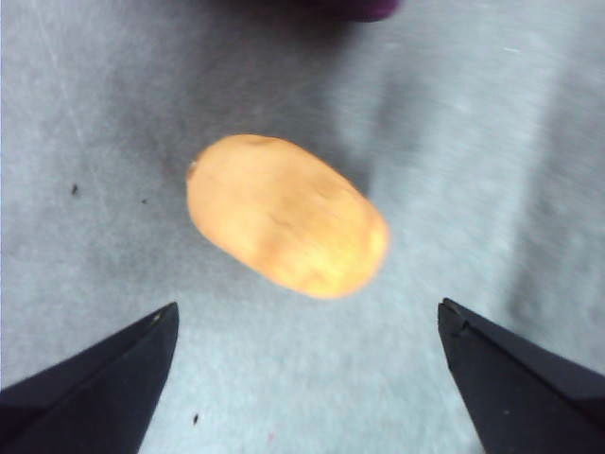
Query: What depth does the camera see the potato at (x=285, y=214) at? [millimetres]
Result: Approx. 168 mm
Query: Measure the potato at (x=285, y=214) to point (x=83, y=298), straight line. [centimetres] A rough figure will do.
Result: Approx. 10 cm
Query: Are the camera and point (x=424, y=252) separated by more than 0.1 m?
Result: Yes
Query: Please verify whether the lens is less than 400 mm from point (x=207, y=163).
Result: Yes
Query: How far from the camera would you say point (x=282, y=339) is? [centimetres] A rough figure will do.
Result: Approx. 23 cm
